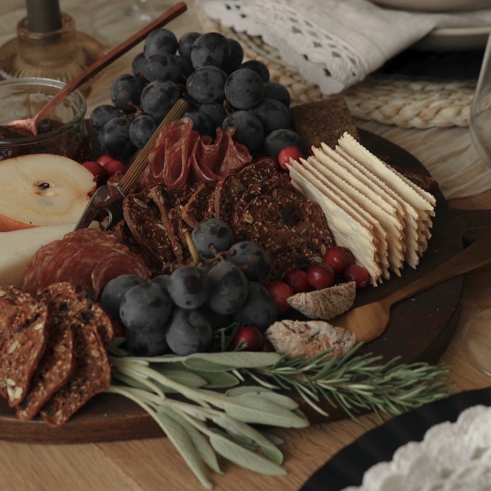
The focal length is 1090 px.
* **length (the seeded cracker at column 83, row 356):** 6.0 centimetres
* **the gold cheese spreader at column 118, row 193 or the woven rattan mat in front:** the gold cheese spreader
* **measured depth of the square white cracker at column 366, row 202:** 62.4 centimetres
